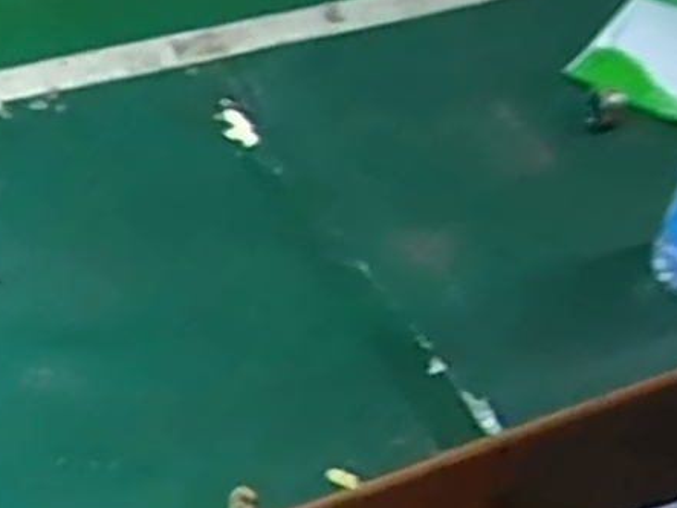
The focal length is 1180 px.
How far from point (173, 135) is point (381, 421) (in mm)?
294

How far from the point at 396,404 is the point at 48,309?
0.22 m

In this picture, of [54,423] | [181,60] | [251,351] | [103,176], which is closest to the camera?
[54,423]

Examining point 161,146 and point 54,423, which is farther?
point 161,146

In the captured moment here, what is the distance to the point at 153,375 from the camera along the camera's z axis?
0.72 meters

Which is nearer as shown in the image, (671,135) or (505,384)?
(505,384)

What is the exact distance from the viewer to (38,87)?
2.959ft

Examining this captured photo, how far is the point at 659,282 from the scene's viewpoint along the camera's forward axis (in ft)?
2.71

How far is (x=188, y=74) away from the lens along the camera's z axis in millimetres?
943

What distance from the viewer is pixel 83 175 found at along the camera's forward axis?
809 millimetres

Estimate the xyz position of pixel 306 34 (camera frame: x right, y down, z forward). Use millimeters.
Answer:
(-28, -187, 1009)

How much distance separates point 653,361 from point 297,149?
294 mm

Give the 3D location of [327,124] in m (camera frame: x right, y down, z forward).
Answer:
(-0.008, -0.099, 0.907)

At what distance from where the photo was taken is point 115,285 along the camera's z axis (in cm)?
75.2

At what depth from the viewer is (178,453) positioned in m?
0.68

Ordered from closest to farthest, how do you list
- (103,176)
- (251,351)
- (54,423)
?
(54,423), (251,351), (103,176)

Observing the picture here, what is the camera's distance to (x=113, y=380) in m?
0.71

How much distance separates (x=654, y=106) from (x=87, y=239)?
483 mm

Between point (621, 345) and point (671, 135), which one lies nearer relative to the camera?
point (621, 345)

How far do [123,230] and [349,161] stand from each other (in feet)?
0.62

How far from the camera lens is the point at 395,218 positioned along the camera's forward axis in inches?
34.01

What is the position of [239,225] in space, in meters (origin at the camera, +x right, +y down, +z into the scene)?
(-0.069, -0.020, 0.821)

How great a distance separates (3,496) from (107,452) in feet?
0.22
